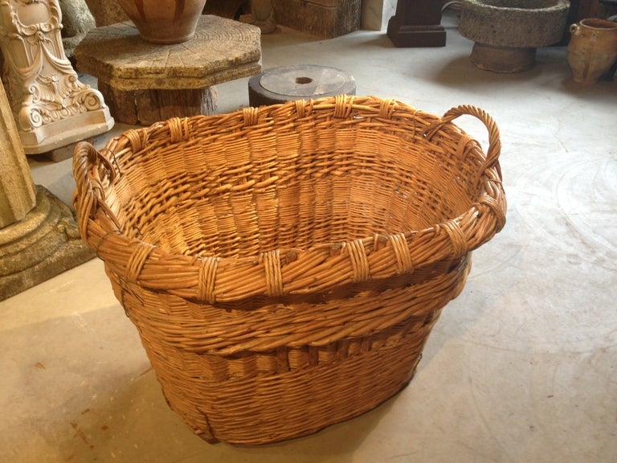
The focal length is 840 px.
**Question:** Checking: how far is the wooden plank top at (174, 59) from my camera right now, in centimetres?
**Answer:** 253.4 centimetres.

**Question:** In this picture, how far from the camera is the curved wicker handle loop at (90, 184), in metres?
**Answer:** 1.509 metres.

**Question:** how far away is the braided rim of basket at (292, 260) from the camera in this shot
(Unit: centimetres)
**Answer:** 136.5 centimetres.

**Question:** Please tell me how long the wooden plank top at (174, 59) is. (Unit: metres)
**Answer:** 0.562 metres.

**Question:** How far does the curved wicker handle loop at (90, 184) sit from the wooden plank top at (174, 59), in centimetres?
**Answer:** 111.2 centimetres.

